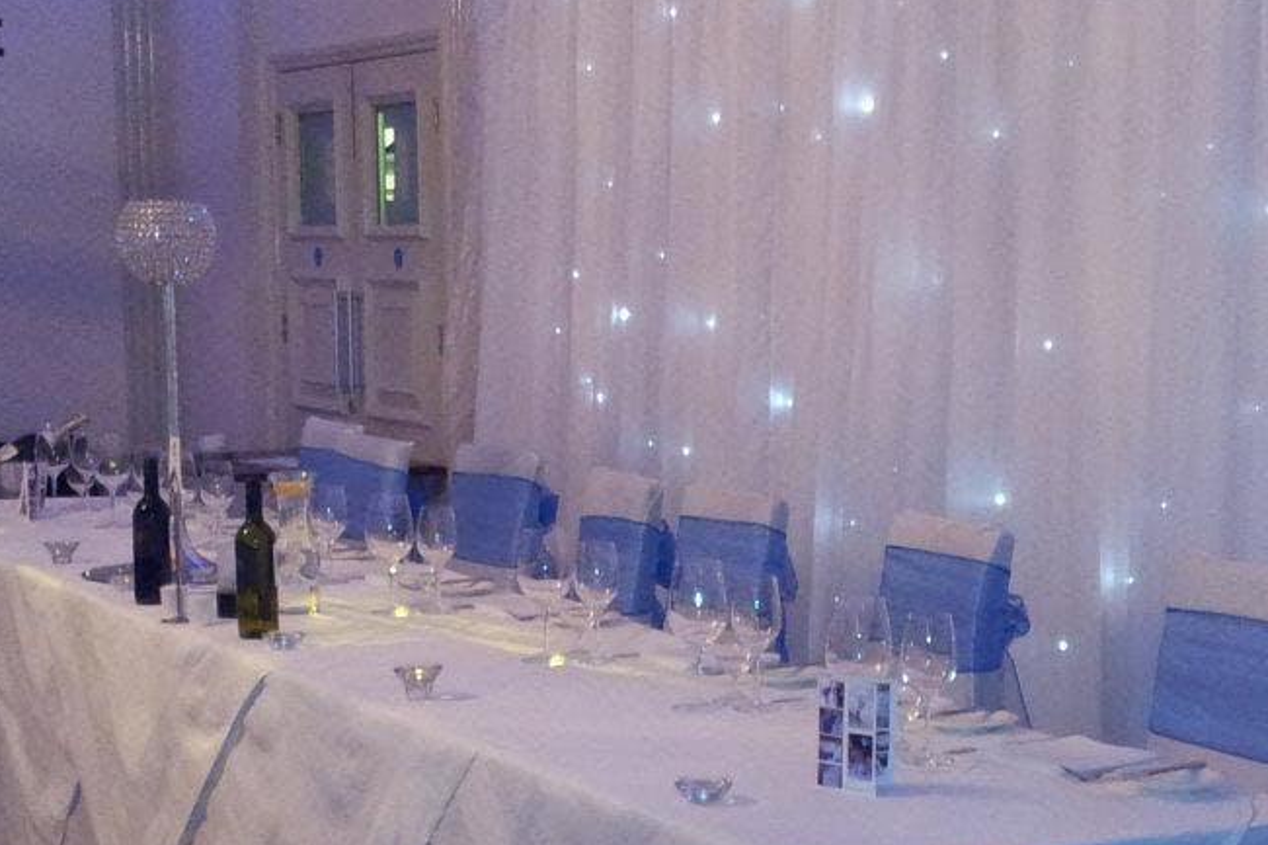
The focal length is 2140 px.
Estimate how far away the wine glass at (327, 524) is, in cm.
466.6
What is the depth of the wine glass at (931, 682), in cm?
306.2
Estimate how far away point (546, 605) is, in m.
4.145
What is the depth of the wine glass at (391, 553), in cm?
428.5
